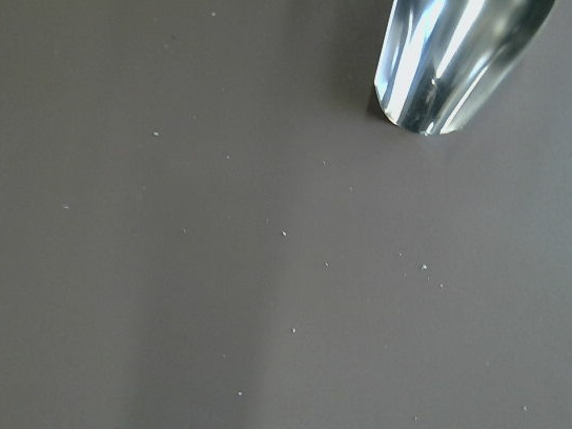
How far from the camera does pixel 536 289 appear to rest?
13.30 inches

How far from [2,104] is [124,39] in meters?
0.10

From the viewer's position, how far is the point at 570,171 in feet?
1.11

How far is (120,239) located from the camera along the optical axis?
14.07 inches

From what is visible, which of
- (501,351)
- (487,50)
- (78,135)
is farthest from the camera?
(78,135)

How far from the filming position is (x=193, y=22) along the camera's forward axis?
35.7cm

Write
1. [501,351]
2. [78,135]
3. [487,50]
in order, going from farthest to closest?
1. [78,135]
2. [501,351]
3. [487,50]

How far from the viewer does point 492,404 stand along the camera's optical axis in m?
0.34

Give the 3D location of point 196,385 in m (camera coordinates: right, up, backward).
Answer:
(-0.065, -0.123, -0.352)

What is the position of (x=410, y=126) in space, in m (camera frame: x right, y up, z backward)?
(0.086, 0.061, -0.335)

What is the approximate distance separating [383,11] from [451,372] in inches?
10.34

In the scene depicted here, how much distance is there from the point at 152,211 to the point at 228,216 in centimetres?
5.5

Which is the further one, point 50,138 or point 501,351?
point 50,138

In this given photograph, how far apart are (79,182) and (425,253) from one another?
0.26m

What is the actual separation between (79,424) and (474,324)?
0.29m

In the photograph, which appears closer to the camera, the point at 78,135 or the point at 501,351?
the point at 501,351

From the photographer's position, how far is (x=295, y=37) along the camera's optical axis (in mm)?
352

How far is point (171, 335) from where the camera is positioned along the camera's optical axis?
35.4 cm

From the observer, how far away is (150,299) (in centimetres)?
35.5

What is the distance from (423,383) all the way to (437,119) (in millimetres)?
185

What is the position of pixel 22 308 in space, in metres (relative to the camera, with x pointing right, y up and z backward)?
(-0.193, -0.069, -0.361)

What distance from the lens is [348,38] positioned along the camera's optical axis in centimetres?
35.0
